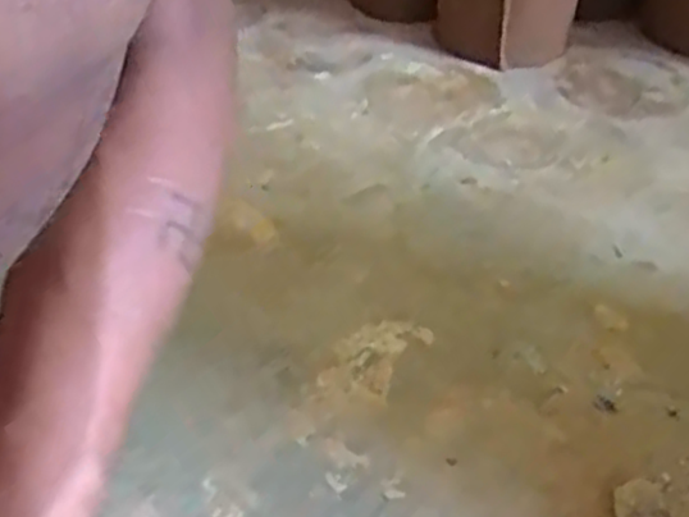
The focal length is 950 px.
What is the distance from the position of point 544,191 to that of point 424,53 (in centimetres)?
25.4

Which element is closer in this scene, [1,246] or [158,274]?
[1,246]

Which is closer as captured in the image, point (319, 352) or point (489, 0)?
point (319, 352)

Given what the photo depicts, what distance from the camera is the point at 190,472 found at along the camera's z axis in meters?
0.553

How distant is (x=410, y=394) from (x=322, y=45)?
1.738 ft

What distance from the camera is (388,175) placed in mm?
811

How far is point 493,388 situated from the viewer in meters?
0.613

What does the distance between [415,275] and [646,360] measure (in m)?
0.170

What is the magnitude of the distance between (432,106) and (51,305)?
0.651m

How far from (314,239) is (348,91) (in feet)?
0.839

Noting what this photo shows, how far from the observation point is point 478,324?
653mm

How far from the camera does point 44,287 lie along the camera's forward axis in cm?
34.8

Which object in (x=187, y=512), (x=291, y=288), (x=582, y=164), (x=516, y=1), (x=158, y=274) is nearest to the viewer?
(x=158, y=274)

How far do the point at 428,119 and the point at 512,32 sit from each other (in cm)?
14.3

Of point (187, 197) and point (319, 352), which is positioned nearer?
point (187, 197)

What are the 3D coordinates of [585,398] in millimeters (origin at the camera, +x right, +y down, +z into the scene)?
(153, 89, 600)

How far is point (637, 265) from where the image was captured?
28.30 inches

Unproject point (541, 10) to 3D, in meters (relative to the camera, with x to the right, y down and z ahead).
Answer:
(0.201, -0.253, 0.968)

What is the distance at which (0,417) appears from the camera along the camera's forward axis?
0.329 m

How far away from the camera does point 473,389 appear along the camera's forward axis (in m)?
0.613

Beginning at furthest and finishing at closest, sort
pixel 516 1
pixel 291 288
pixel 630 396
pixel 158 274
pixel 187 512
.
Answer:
pixel 516 1 > pixel 291 288 > pixel 630 396 > pixel 187 512 > pixel 158 274

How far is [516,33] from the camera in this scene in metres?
0.960

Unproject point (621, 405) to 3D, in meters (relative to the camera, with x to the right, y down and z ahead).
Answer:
(0.177, 0.094, 0.603)
